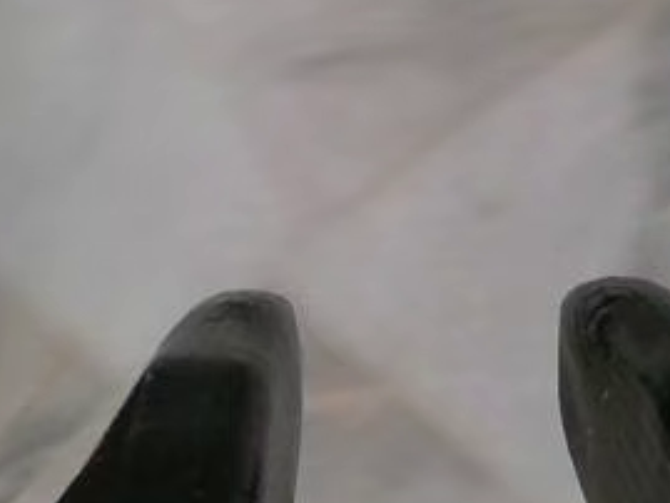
[request] What's the depth of the spot at pixel (521, 190) in this frame?
[a] 653 mm [b] 1004 mm
[reply] [a] 653 mm
[request] What's the depth of the spot at pixel (459, 464) in this frame?
[a] 635 mm [b] 350 mm
[reply] [a] 635 mm
[request] What's the depth of the spot at pixel (668, 33) in this frame?
[a] 657 mm [b] 2883 mm [c] 1376 mm
[reply] [a] 657 mm
